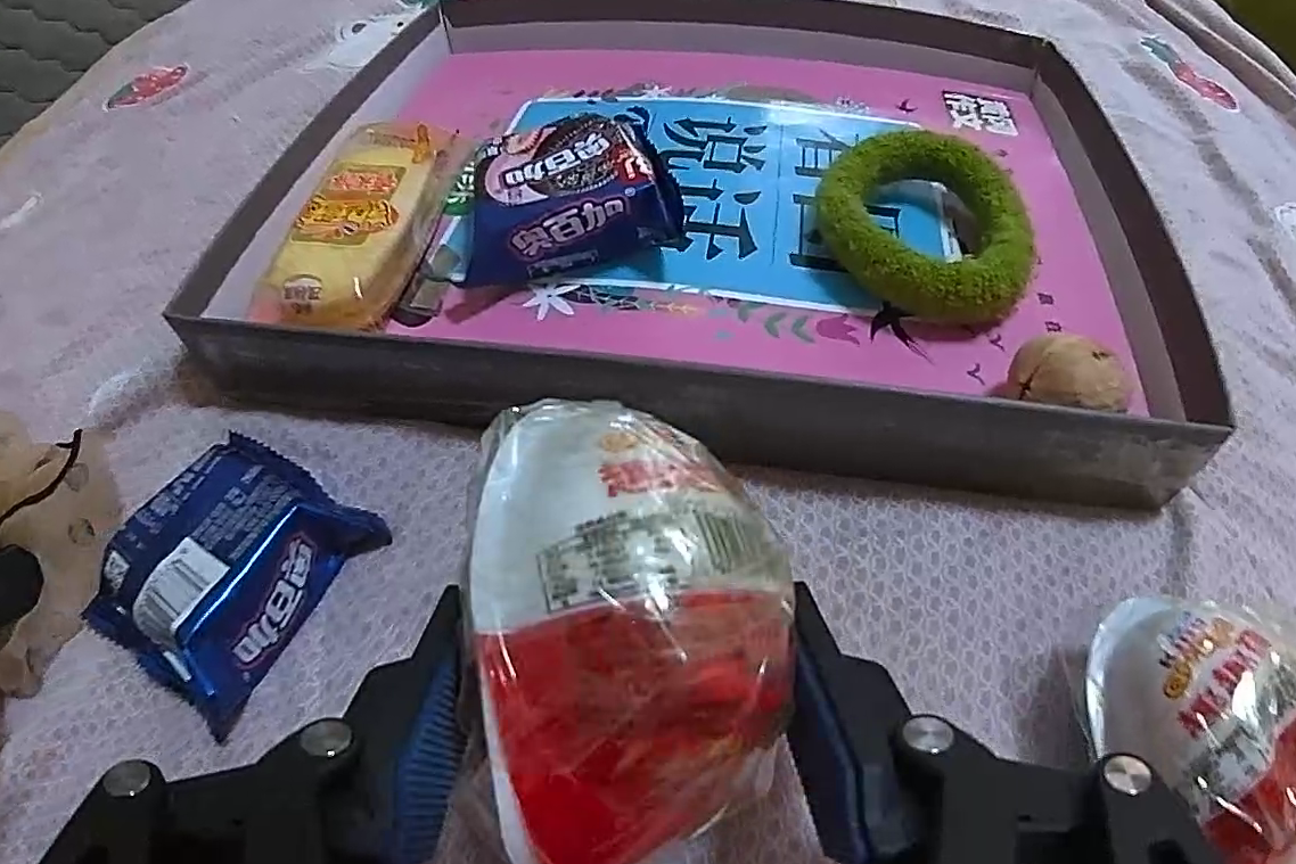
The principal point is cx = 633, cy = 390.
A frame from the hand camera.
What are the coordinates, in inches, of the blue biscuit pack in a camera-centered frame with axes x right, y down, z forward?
(-0.6, -2.5, 7.5)
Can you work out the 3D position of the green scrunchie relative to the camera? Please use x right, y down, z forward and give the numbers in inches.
(3.9, -2.5, 8.2)
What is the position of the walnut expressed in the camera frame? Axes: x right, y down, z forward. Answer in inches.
(4.0, -0.4, 5.5)
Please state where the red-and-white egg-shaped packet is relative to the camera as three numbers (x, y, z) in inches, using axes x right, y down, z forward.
(0.0, 1.0, 3.1)
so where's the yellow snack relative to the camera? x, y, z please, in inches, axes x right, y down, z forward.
(-3.3, -2.2, 7.5)
